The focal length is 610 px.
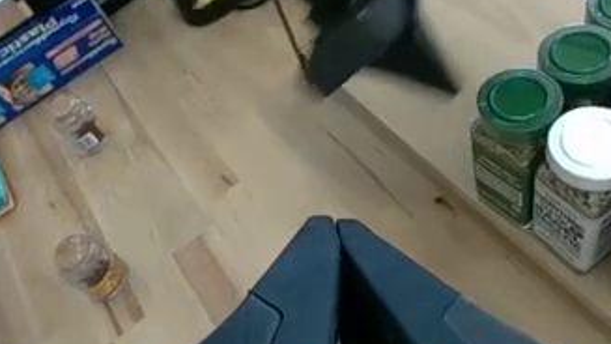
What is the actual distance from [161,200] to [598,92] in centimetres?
38.2

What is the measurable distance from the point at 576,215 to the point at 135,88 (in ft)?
1.579

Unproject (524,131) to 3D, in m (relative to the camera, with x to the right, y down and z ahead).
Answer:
(0.116, -0.022, 0.326)

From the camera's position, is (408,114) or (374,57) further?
(408,114)

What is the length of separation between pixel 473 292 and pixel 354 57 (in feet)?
0.749

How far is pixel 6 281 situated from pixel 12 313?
37 millimetres

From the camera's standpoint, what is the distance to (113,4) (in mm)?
743

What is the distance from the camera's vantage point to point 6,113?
680 mm

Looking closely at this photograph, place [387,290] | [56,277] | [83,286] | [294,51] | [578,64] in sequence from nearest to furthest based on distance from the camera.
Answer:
[387,290], [578,64], [83,286], [56,277], [294,51]

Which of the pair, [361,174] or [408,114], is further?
[361,174]

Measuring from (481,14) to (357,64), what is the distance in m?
0.270

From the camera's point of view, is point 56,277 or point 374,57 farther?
point 56,277

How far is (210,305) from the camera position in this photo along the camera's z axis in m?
0.494

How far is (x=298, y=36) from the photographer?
2.076ft

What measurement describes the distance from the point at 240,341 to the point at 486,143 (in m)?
0.318

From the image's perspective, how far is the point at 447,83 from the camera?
38.1 cm

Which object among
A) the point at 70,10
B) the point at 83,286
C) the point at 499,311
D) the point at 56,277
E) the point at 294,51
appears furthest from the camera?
the point at 70,10

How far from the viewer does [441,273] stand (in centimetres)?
45.7

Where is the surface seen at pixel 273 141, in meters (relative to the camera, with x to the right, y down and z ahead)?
(-0.030, -0.030, 0.568)

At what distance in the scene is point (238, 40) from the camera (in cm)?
65.6

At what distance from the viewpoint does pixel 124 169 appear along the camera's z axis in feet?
1.971

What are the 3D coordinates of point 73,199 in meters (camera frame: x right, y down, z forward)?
(-0.233, 0.027, 0.598)

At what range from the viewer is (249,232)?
0.521 m
